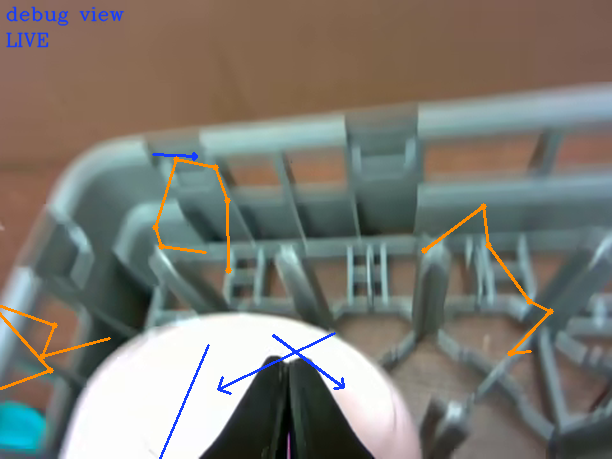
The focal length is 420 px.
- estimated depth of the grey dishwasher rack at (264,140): 18 cm
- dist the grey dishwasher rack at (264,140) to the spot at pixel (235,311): 10 cm
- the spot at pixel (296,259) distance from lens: 15 cm
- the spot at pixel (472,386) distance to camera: 20 cm
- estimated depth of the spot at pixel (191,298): 19 cm
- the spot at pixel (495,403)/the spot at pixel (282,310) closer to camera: The spot at pixel (495,403)
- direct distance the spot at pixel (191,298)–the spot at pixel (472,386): 14 cm
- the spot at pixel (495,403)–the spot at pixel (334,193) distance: 12 cm
